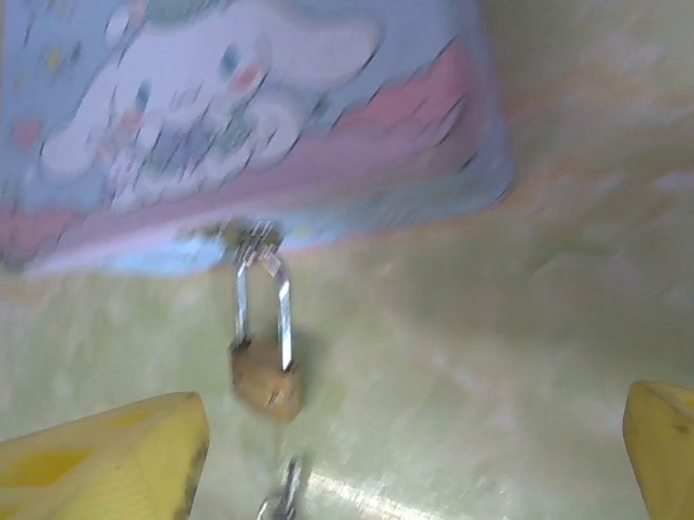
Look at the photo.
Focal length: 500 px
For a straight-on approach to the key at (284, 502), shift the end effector 5cm left and 11cm down.
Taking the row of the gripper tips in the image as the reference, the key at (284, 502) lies below it.
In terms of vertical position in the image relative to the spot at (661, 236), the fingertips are further down.
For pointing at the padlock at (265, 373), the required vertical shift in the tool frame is down.
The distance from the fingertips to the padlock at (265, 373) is 11cm.
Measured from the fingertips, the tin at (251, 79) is 10cm away.
